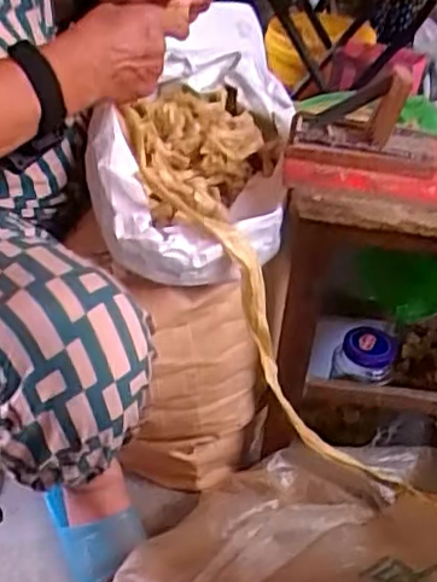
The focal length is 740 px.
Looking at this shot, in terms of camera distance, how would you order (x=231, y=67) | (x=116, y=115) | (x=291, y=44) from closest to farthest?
1. (x=116, y=115)
2. (x=231, y=67)
3. (x=291, y=44)

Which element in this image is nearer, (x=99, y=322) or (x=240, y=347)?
(x=99, y=322)

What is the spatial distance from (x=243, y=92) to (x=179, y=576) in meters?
0.594

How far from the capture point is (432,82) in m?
1.959

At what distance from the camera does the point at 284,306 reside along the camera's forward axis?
865mm

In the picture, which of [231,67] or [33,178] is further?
[231,67]

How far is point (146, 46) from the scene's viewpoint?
67.8 cm

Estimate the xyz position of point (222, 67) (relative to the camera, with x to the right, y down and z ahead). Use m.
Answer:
(0.005, -0.274, 0.981)

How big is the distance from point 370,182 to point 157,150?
242 mm

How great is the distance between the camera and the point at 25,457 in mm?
613

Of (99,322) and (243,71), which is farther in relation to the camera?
(243,71)

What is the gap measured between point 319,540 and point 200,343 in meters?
0.266

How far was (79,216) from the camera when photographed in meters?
0.825

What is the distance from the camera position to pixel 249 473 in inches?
36.16

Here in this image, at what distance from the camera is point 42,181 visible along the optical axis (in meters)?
0.796

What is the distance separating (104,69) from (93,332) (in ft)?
0.862

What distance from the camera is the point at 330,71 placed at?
5.267ft

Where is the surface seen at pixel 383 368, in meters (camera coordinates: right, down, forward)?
(0.222, 0.106, 0.994)

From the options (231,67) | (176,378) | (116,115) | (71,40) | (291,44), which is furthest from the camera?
(291,44)

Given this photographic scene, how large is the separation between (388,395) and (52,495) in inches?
16.67

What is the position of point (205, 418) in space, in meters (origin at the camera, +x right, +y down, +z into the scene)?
(-0.016, 0.158, 0.904)

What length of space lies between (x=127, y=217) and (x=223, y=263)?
10.3 centimetres

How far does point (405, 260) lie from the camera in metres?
0.900
